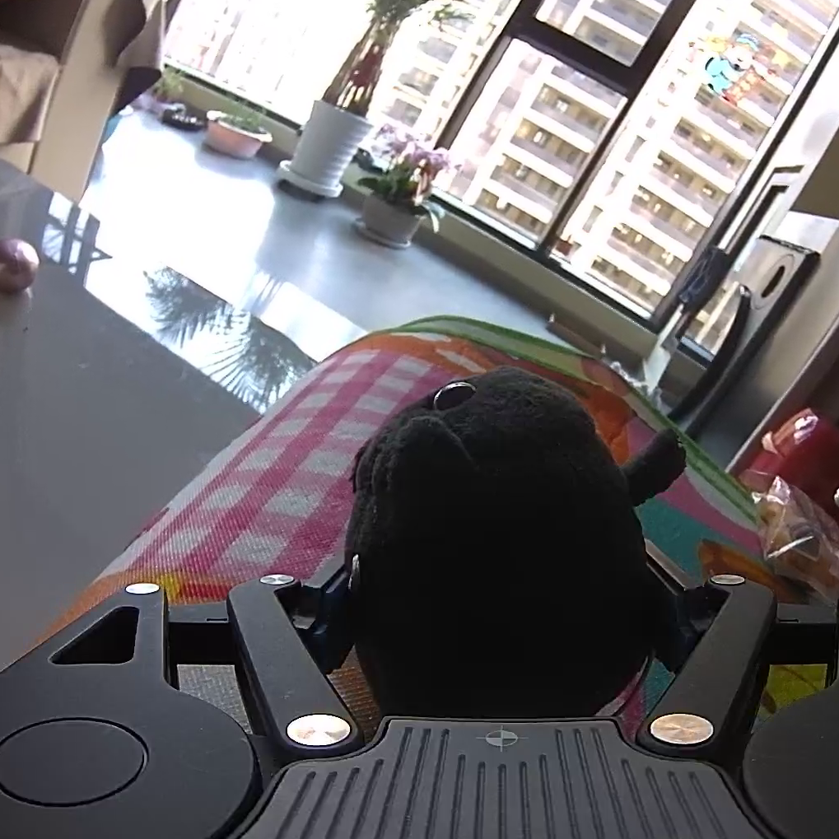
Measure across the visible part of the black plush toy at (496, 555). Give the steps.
Real span: about 5.4 cm
Edges: (356, 596), (637, 515)
Apparent span = sqrt((637 - 356)^2 + (596 - 515)^2) = 292 px
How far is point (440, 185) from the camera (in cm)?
297.3
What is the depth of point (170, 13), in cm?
271.3
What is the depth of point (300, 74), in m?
2.780
